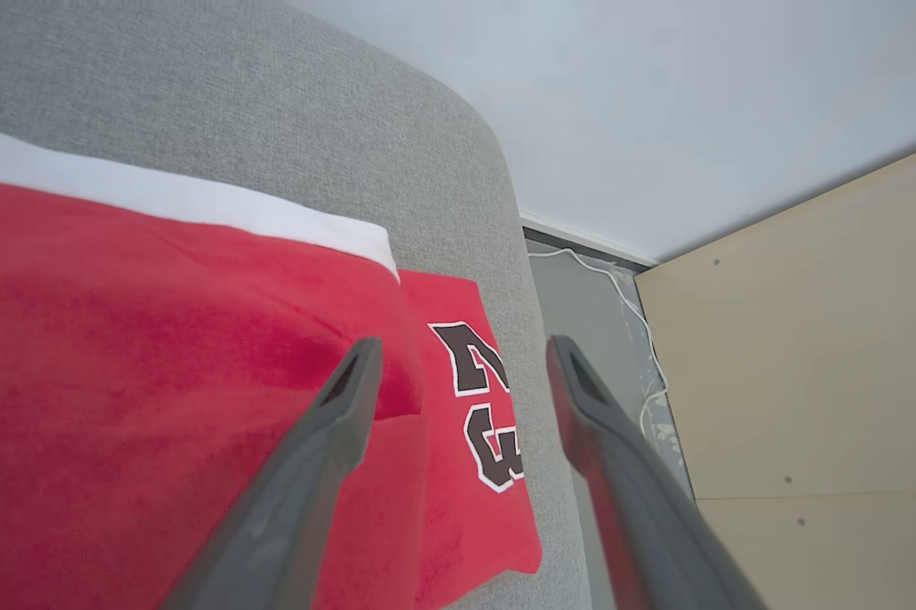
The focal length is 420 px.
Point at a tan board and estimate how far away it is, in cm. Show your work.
Position in the image: (834, 318)
Endpoints: (828, 193), (847, 492)
Size in the image = sqrt((847 - 828)^2 + (492 - 193)^2) = 300 px
Actual size: about 49.0 cm
Distance = focal length * actual size / size in the image = 420 * 49.0 / 300 = 68.6 cm
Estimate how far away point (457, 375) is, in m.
0.217
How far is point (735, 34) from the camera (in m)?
0.466
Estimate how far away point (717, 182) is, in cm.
74.3
